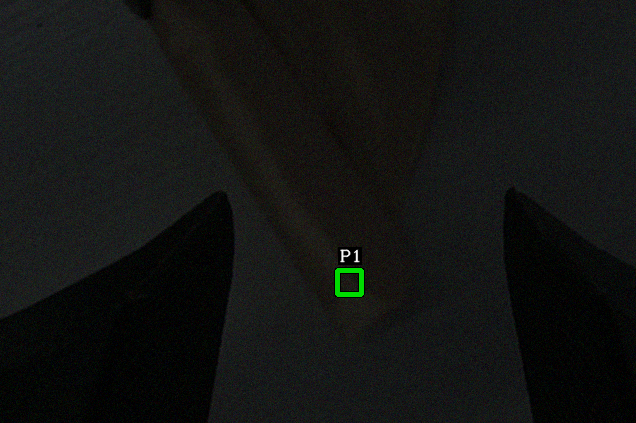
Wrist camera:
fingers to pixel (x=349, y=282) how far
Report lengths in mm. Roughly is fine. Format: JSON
{"value_mm": 108}
